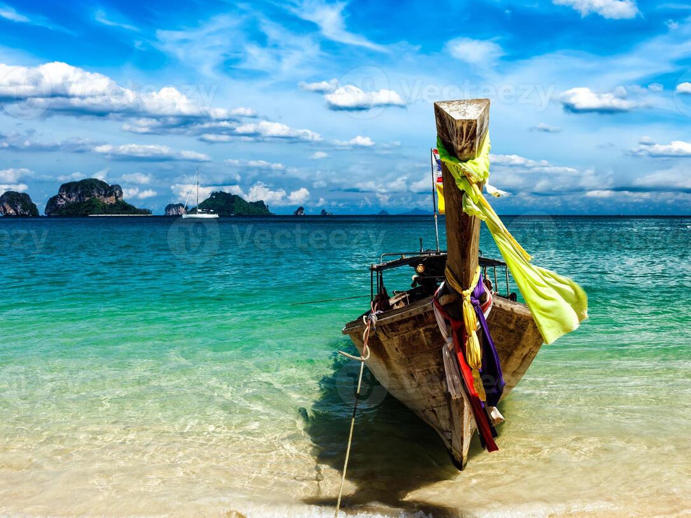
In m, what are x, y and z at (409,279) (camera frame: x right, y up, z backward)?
(3.27, -1.04, -27.25)

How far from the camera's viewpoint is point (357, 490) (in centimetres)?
701

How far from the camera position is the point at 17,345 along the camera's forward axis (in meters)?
14.1

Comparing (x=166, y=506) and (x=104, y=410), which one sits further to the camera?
(x=104, y=410)

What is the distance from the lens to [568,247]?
161ft

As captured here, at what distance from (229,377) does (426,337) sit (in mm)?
6236

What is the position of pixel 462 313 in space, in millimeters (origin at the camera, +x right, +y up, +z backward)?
(1404, -657, -6417)

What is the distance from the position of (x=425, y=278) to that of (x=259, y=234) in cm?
7170

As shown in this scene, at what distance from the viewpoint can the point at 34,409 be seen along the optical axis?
389 inches

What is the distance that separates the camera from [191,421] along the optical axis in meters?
9.36

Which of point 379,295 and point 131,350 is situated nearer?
point 379,295

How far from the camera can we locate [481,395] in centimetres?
652

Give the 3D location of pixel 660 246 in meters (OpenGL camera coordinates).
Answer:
(29.50, 1.12, -49.73)

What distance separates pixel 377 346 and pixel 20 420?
641cm

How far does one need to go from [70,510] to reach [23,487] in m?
1.03

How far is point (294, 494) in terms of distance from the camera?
6.95 meters

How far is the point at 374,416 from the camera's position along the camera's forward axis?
30.8ft

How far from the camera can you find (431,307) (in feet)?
21.9

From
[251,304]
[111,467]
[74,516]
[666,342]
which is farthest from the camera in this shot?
[251,304]

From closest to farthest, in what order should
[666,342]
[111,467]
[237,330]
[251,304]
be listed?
[111,467] → [666,342] → [237,330] → [251,304]

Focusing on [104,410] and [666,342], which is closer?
[104,410]

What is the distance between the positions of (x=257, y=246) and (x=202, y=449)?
45.0 metres

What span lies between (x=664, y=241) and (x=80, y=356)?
61.0 meters
